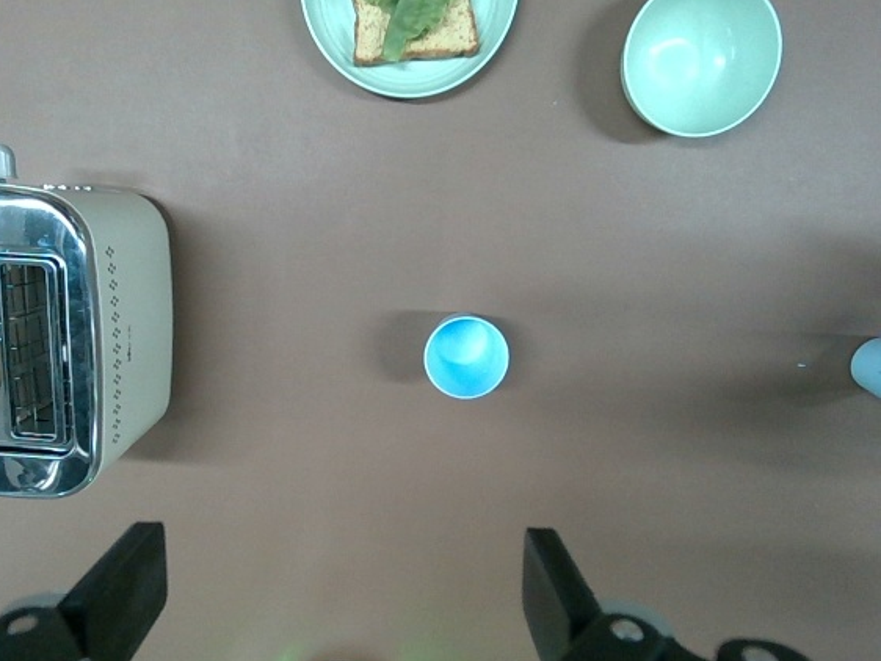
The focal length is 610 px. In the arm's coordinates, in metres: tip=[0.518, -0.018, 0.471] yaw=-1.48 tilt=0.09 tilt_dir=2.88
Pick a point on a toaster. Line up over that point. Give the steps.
Toaster: pixel (68, 262)
Going straight down, the gripper lands at: (388, 312)
Error right in the image ≈ -0.236 m
Error up in the image ≈ 0.068 m
Image right, in the arm's axes = (cos(yaw), sin(yaw)) = (cos(-1.48), sin(-1.48)) = (0.091, -0.996)
Image up, in the arm's axes = (-sin(yaw), cos(yaw)) = (0.996, 0.091)
Move = error right · image right + error up · image up = -0.236 · (0.091, -0.996) + 0.068 · (0.996, 0.091) = (0.046, 0.241) m
Target = tip + move = (0.518, -0.018) + (0.046, 0.241) = (0.564, 0.223) m
Distance to move = √(0.046² + 0.241²) = 0.245 m
Lined up before the move (within 0.02 m)? 0.245 ≥ 0.02, so no
